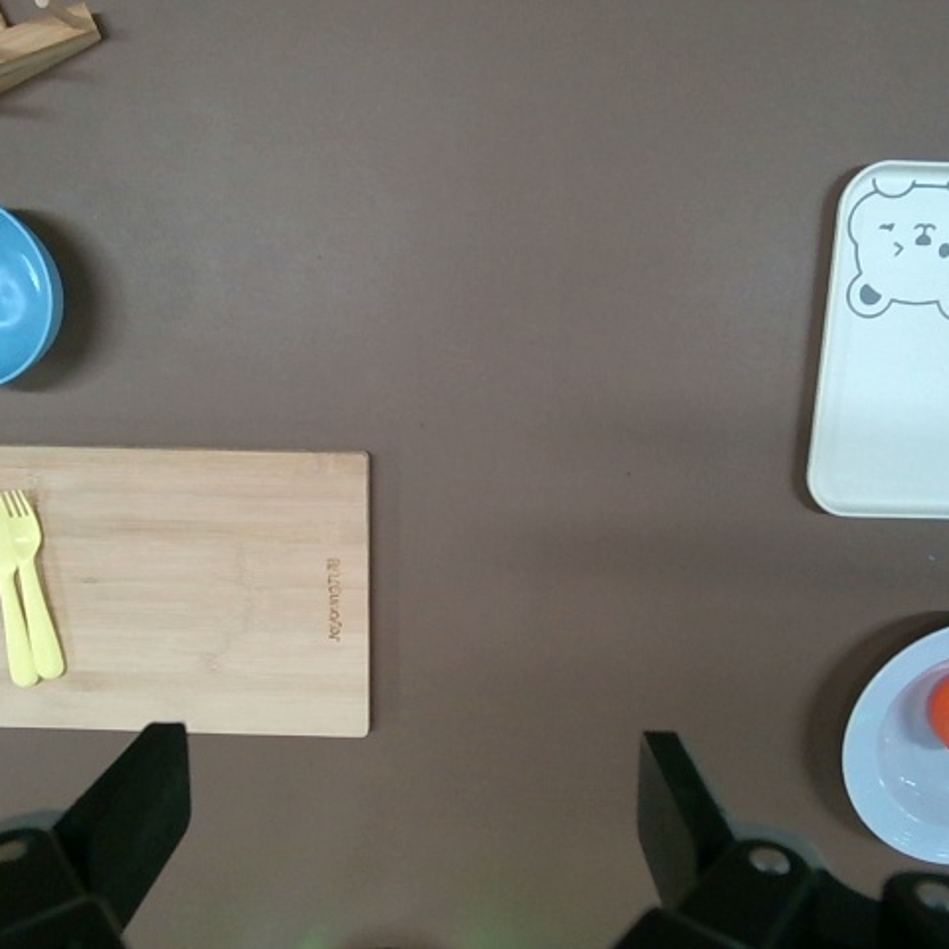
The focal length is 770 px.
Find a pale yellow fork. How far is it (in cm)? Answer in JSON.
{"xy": [24, 524], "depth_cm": 59.6}
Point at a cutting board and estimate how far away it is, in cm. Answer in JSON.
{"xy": [208, 572], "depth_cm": 60.8}
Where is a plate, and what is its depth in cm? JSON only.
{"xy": [942, 809], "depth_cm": 66.2}
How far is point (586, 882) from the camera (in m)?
0.68
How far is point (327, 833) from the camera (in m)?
0.67
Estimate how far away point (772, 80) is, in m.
0.55
